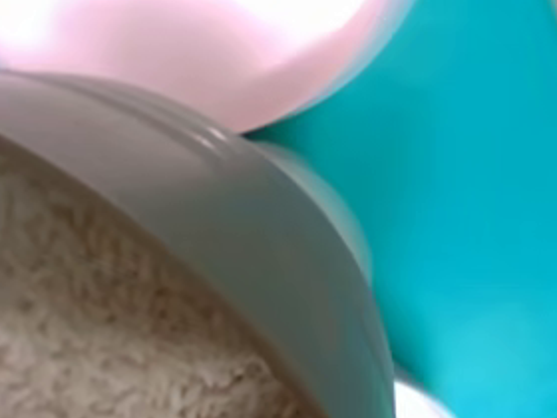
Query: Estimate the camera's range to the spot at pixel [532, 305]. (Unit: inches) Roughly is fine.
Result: 12 inches
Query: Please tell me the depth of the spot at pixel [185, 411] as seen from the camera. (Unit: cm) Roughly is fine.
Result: 14 centimeters
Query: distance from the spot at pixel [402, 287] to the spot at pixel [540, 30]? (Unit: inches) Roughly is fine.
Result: 5 inches
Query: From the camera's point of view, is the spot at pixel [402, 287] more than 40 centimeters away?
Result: no
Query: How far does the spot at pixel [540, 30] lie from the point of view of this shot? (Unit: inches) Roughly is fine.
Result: 10 inches
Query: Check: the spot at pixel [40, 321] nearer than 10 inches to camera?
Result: yes
